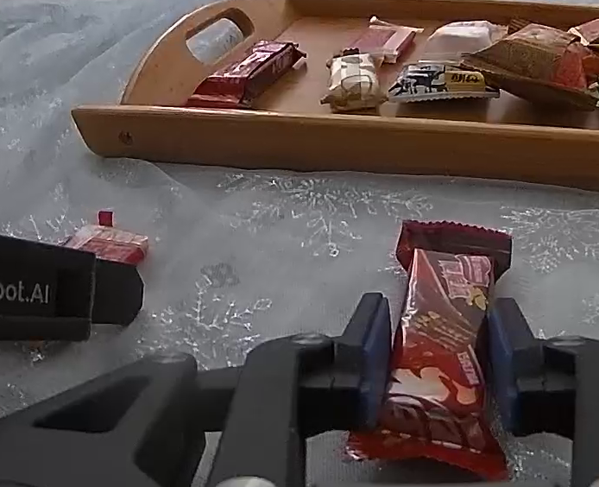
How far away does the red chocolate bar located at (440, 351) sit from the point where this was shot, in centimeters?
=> 12.8
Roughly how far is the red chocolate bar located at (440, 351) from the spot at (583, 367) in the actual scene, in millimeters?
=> 44
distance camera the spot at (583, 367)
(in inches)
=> 3.4
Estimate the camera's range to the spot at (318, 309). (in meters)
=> 0.198
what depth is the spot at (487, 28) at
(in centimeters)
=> 37.2
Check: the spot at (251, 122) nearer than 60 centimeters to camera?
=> yep
